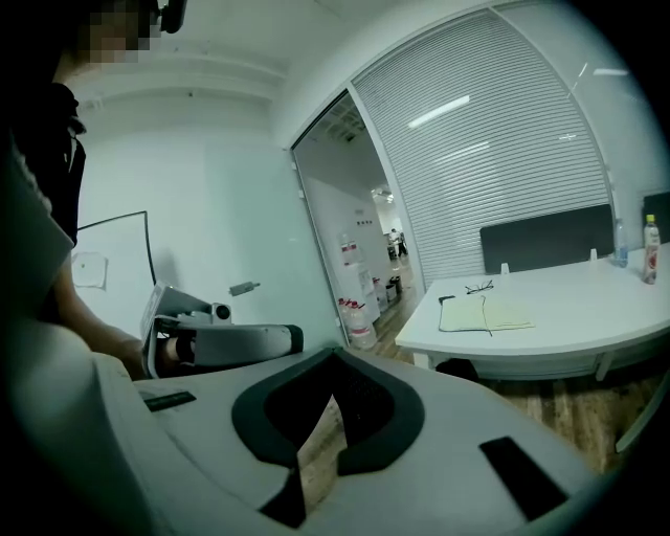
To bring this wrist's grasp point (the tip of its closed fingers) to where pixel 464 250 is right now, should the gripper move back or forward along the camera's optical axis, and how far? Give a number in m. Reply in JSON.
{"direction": "forward", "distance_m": 0.619}

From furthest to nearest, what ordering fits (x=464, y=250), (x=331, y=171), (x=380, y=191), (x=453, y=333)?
(x=380, y=191), (x=331, y=171), (x=464, y=250), (x=453, y=333)

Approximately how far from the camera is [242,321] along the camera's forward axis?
1032 millimetres

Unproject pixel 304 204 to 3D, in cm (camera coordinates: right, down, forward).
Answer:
(-32.3, -63.5, 152.4)

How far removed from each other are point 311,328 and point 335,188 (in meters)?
1.932

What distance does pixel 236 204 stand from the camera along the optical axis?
109.3 centimetres

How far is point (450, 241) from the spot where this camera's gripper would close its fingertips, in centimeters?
94.6

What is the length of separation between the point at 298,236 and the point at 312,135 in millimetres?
1922

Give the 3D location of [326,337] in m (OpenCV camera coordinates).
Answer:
(-0.098, 0.696, 1.489)

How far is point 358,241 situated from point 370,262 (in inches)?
15.42

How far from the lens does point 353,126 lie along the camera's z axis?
2244 mm

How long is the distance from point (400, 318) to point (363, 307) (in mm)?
751

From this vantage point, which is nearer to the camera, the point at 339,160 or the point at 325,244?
the point at 325,244

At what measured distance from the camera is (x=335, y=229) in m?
2.085

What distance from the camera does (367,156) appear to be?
9.052 feet

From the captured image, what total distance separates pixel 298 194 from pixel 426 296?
1.442 metres

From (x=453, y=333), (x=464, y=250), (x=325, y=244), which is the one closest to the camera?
(x=453, y=333)

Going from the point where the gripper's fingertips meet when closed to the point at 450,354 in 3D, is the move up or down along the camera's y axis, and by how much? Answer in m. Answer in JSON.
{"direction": "down", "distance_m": 0.185}

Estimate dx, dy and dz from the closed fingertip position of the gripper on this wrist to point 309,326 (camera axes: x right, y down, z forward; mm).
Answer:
(-237, 486, 1284)

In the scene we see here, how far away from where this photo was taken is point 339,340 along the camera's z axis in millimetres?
1586

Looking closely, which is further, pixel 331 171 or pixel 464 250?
pixel 331 171

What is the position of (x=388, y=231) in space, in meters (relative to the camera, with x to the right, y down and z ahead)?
(1.114, -0.749, 3.206)

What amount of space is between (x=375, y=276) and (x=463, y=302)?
199.7cm

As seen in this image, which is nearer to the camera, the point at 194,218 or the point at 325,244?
the point at 194,218

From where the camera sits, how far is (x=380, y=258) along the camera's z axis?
2.700 m

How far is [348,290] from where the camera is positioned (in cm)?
200.9

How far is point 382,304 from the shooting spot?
2277mm
